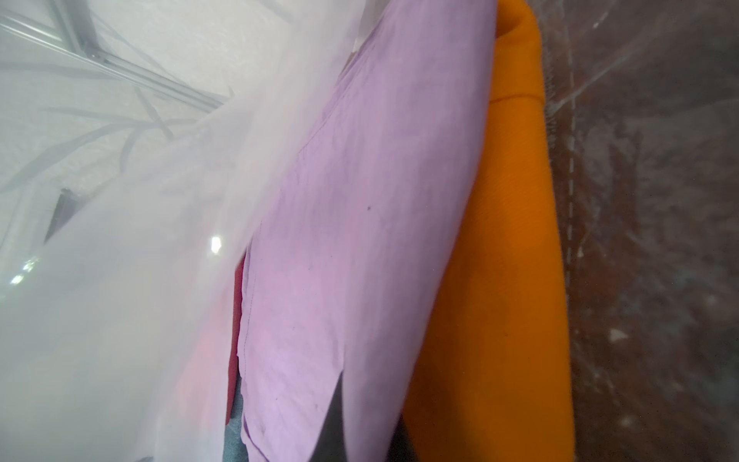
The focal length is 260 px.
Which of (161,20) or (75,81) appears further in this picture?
(75,81)

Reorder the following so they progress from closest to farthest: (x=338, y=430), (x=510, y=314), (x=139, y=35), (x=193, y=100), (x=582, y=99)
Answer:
(x=338, y=430) < (x=510, y=314) < (x=582, y=99) < (x=139, y=35) < (x=193, y=100)

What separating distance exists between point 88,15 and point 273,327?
29.70 inches

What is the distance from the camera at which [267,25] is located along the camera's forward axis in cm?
49.2

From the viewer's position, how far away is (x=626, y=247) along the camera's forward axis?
0.089m

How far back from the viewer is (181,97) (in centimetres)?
70.1

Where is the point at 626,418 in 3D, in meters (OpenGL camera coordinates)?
(0.085, -0.055, -0.082)

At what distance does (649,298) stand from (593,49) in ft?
0.305

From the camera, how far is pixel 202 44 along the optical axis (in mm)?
555

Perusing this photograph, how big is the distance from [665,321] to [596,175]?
0.050 meters

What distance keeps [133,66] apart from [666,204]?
93.7 cm

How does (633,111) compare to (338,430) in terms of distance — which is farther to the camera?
(633,111)

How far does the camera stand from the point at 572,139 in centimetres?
10.7

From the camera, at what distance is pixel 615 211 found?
0.093 meters

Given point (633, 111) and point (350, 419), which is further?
point (633, 111)

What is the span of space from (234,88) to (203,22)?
7.11 inches

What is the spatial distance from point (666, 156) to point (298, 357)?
171 mm

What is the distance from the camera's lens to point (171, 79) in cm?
67.3

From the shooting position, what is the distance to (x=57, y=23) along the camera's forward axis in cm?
51.2

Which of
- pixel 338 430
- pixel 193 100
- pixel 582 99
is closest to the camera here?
pixel 338 430

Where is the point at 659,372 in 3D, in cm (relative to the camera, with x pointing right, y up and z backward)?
(9.1, -4.0, -7.9)

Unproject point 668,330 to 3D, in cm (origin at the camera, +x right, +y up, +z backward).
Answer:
(9.4, -2.8, -7.9)

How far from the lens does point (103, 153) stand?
62.2 centimetres
